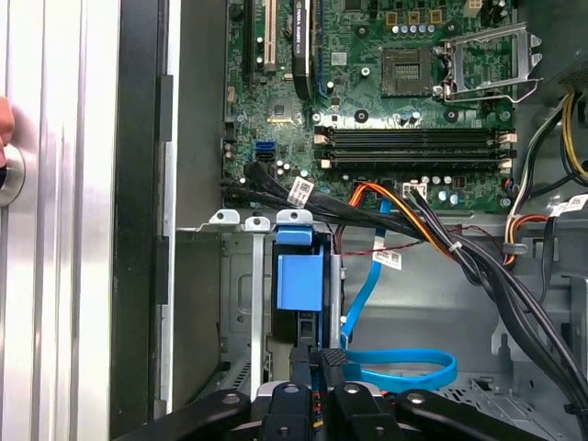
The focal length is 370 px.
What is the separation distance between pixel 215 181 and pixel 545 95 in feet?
0.90

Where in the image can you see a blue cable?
(404, 356)

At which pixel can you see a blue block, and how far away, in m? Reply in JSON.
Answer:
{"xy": [299, 280], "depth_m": 0.173}

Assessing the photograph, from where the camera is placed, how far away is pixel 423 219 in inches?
10.22

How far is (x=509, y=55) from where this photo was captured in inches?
11.83

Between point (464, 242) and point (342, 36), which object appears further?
point (342, 36)

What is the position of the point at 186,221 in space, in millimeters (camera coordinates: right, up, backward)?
(-57, 2, -197)

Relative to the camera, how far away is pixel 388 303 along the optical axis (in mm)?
323

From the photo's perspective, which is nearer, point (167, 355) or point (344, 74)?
point (167, 355)

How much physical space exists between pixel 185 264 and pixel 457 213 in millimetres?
223

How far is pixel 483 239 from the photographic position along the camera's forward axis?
0.30 metres

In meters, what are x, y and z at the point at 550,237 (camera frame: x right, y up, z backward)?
(0.167, -0.008, -0.233)

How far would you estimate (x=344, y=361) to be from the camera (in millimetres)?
147

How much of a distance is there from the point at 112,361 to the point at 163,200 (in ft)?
0.25

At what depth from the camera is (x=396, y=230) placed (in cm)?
25.8

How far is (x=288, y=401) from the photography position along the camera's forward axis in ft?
0.36

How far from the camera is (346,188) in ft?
1.02

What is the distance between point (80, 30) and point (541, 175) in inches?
17.88

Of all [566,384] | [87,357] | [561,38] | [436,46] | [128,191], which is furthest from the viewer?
[87,357]
